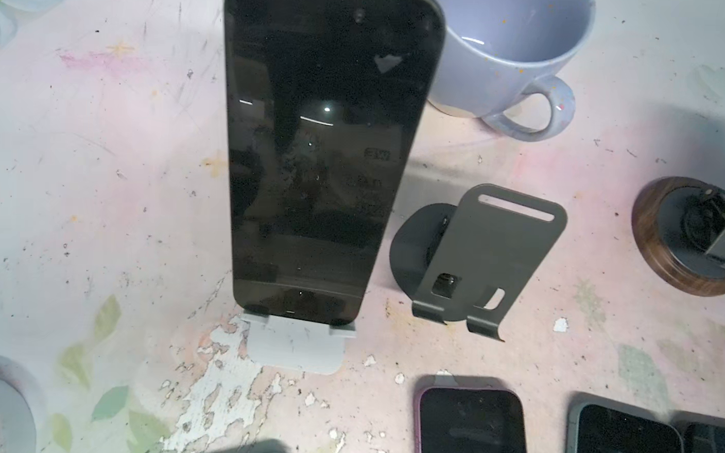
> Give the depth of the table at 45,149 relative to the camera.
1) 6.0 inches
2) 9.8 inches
2
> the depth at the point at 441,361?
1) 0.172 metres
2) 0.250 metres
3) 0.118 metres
2
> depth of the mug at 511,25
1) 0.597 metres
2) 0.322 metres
2
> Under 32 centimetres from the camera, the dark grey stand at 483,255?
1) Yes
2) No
1
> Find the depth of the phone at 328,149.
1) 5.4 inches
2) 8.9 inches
1
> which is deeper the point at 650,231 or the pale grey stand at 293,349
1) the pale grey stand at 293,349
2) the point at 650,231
2
